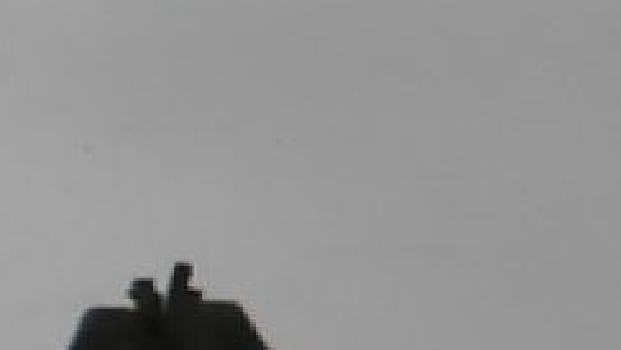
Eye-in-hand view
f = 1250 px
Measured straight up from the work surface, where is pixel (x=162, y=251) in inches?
0.0 inches
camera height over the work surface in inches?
12.6 inches
